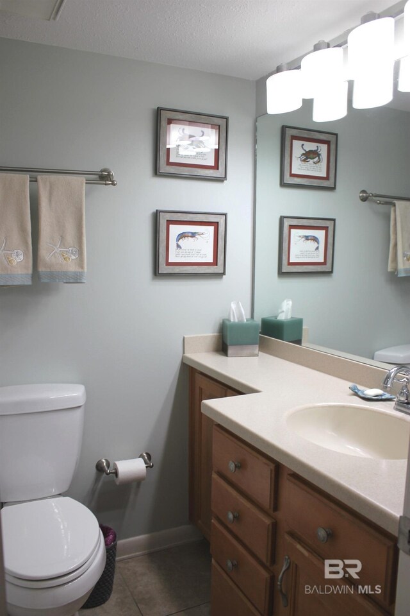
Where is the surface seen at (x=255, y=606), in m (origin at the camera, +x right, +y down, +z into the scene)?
(0.15, 0.89, 1.45)

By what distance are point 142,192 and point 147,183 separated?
1.9 inches

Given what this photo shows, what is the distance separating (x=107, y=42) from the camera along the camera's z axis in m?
1.96

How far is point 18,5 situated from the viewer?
61.6 inches

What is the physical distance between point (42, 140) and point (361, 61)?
127 centimetres

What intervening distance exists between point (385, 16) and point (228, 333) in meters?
1.38

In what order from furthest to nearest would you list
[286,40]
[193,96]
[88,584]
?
[193,96] → [286,40] → [88,584]

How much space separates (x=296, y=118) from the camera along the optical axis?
2.10m

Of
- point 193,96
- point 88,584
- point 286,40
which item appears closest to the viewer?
point 88,584

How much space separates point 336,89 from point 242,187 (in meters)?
0.70

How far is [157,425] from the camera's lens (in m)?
2.36

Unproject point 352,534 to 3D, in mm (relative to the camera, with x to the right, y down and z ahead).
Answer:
(324, 496, 1062)

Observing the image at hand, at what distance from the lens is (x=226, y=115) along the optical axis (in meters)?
2.34

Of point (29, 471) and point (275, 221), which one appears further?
point (275, 221)

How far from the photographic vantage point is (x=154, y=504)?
238 cm

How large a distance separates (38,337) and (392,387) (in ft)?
4.68

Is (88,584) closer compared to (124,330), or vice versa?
(88,584)

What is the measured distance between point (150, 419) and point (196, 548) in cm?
69

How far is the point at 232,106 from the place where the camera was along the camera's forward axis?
2350mm

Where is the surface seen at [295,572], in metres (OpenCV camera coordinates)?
(0.23, 0.69, 1.26)

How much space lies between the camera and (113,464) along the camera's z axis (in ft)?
7.36

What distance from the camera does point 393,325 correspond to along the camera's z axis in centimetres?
170
